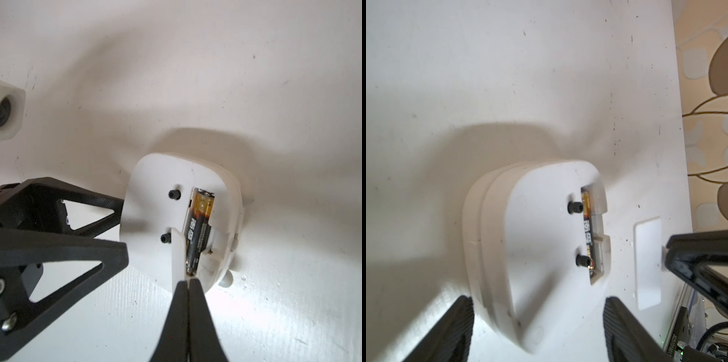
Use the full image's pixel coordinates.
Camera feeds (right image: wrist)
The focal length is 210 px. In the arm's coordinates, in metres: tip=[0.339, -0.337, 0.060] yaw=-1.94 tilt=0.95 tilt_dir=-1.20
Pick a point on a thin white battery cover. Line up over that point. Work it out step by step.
Thin white battery cover: at (646, 261)
Where the gripper would land: (529, 302)
Offset right in the image ≈ 0.251 m
Offset up in the image ≈ -0.026 m, ignoring height (the point only appears above the landing spot because of the viewpoint)
Image right, in the arm's axes = (cos(yaw), sin(yaw)) = (cos(-1.94), sin(-1.94)) = (-0.361, -0.933)
Image up, in the arm's axes = (-sin(yaw), cos(yaw)) = (0.933, -0.361)
Move = offset right × image right + offset up × image up = 0.251 × (-0.361, -0.933) + (-0.026) × (0.933, -0.361) = (-0.115, -0.225) m
New position = tip + move = (0.339, -0.337) + (-0.115, -0.225) = (0.224, -0.562) m
Length of the move = √((-0.115)² + (-0.225)²) = 0.253 m
Lined up before moving (within 0.02 m)? 0.253 ≥ 0.02, so no
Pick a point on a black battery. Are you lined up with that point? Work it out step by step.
Black battery: at (588, 228)
Where the gripper would land: (529, 302)
Offset right in the image ≈ 0.058 m
Offset up in the image ≈ 0.029 m
Image right, in the arm's axes = (cos(yaw), sin(yaw)) = (cos(-1.94), sin(-1.94)) = (-0.361, -0.933)
Image up, in the arm's axes = (-sin(yaw), cos(yaw)) = (0.933, -0.361)
Move = offset right × image right + offset up × image up = 0.058 × (-0.361, -0.933) + 0.029 × (0.933, -0.361) = (0.006, -0.065) m
New position = tip + move = (0.339, -0.337) + (0.006, -0.065) = (0.345, -0.402) m
Length of the move = √(0.006² + (-0.065)²) = 0.065 m
Lined up (within 0.02 m)? 0.065 ≥ 0.02, so no
